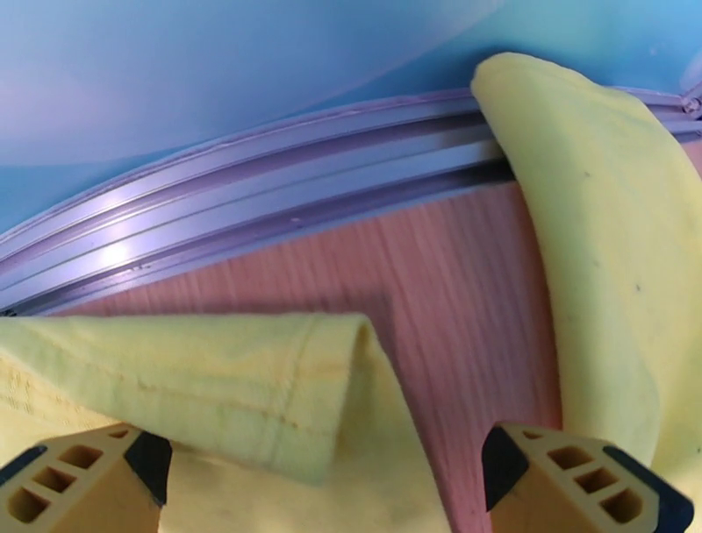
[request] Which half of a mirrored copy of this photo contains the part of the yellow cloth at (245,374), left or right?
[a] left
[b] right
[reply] b
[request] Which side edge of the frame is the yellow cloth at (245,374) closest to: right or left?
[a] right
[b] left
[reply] b
